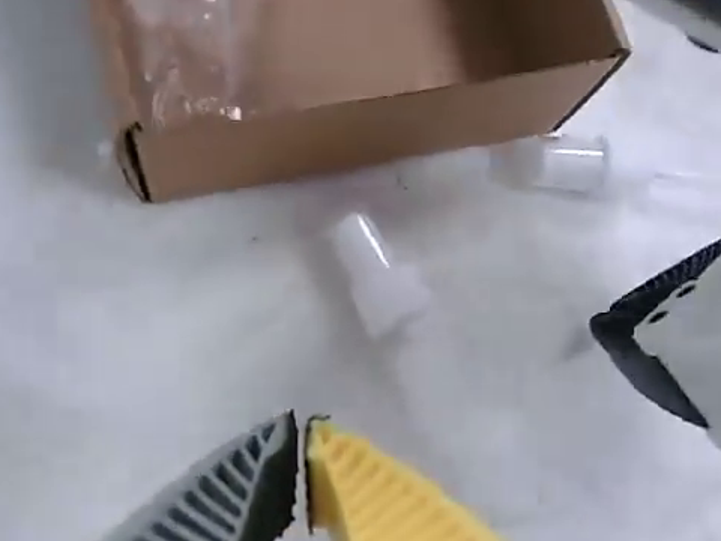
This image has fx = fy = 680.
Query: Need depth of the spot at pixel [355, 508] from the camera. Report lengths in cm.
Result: Estimated at 10.4 cm.
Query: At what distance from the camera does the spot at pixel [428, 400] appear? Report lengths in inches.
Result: Approximately 8.9 in.
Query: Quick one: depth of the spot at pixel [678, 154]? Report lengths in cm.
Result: Roughly 27.3 cm from the viewpoint.
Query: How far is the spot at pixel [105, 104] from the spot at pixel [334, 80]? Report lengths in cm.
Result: Close to 8.1 cm.
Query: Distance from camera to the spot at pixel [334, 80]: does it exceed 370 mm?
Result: nope
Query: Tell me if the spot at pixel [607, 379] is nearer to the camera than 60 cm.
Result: yep
